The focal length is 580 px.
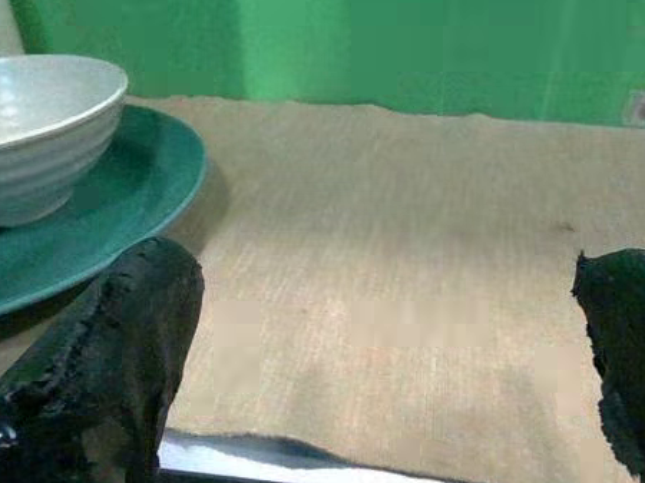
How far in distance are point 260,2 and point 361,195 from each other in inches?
7.95

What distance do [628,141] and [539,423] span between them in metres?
0.286

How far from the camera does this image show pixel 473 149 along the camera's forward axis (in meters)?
0.413

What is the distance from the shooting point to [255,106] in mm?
491

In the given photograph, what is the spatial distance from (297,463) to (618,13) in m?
0.383

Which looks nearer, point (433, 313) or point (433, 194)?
point (433, 313)

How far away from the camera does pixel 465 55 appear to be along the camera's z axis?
44.4cm

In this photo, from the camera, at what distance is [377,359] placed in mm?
238

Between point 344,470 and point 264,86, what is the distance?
0.373 metres

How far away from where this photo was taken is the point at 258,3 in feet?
1.501

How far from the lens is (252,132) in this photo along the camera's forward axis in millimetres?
445

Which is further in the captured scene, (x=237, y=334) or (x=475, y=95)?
(x=475, y=95)

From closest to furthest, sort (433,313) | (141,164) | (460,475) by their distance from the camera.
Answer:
(460,475) → (433,313) → (141,164)

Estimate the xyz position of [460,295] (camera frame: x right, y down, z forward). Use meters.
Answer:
(0.066, 0.026, 0.273)

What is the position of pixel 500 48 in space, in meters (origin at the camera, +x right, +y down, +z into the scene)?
(0.137, -0.148, 0.434)

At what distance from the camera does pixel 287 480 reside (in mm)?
196

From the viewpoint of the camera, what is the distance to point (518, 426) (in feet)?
0.687

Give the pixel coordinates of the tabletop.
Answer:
(409, 303)
